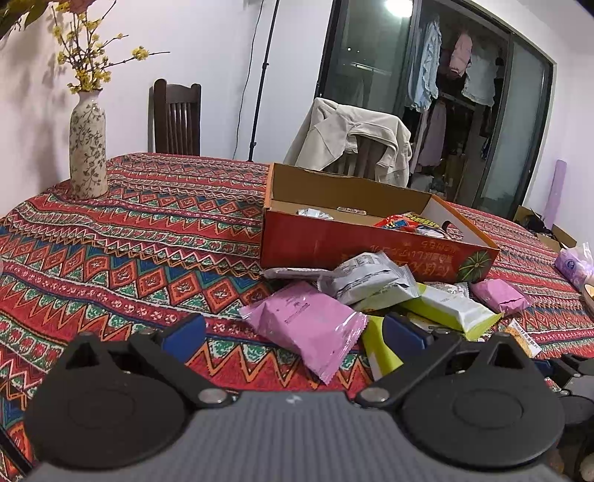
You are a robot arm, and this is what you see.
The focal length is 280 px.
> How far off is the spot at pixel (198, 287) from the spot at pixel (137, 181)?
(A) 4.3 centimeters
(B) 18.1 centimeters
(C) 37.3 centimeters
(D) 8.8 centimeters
C
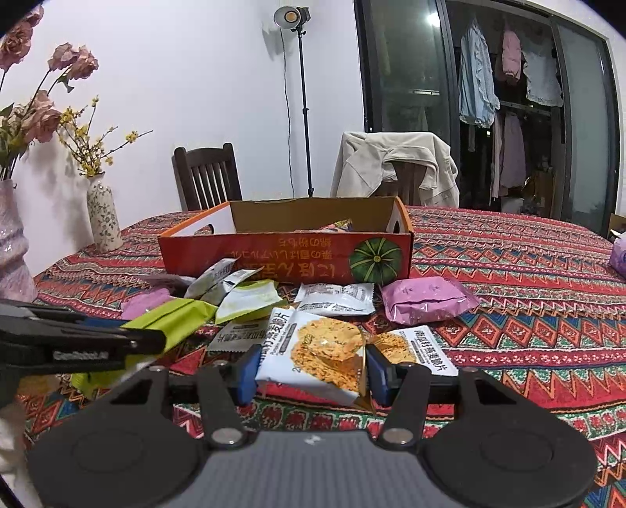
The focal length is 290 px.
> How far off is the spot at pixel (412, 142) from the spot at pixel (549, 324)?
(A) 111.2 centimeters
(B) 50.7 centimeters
A
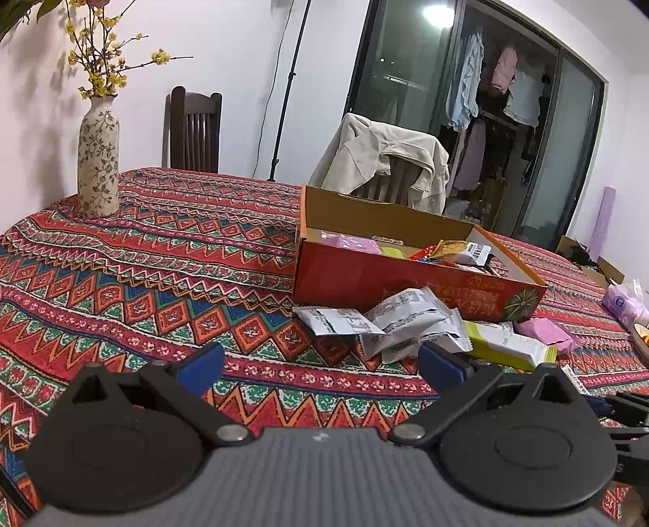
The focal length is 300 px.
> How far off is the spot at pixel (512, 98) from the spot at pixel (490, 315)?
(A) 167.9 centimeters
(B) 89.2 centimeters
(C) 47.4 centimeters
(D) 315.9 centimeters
D
